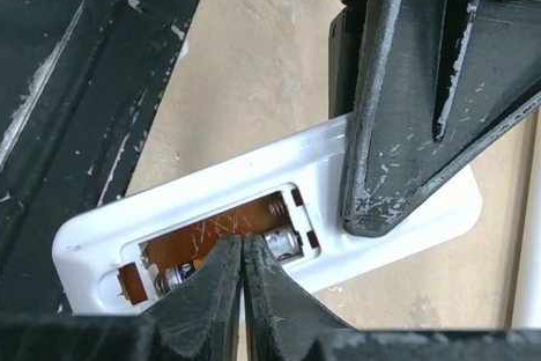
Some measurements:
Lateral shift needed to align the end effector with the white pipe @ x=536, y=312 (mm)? right 175 mm
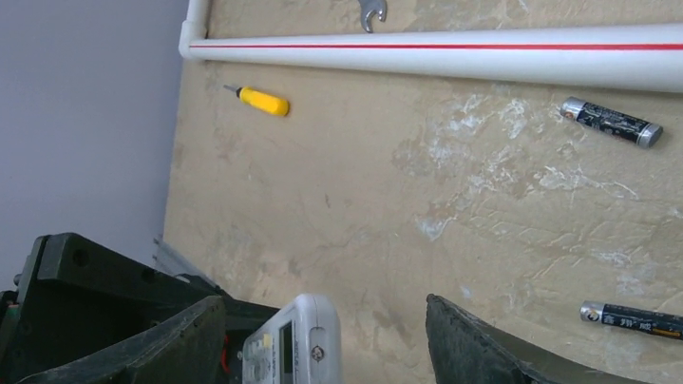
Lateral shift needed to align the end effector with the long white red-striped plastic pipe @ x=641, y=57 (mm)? right 125 mm
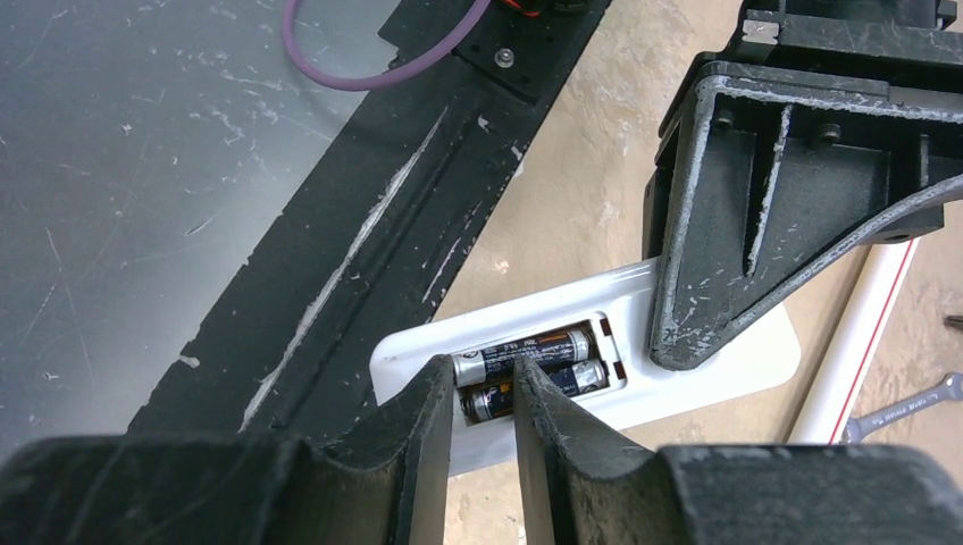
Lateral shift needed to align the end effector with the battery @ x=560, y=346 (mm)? right 23 mm
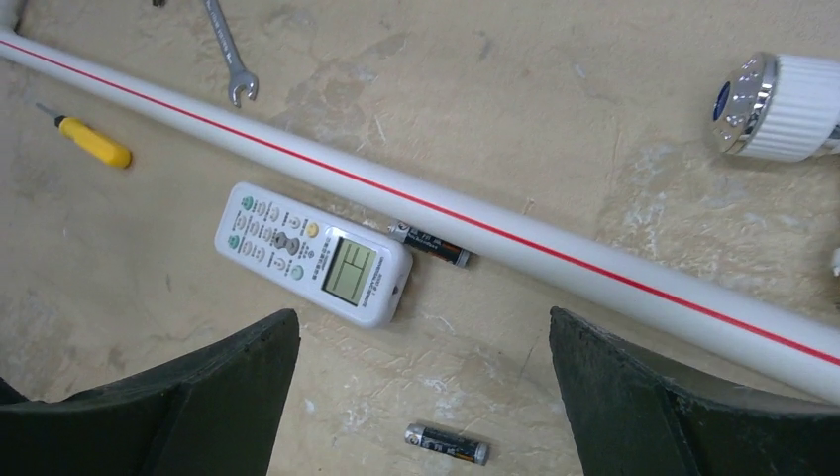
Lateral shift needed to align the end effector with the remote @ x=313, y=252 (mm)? left 61 mm
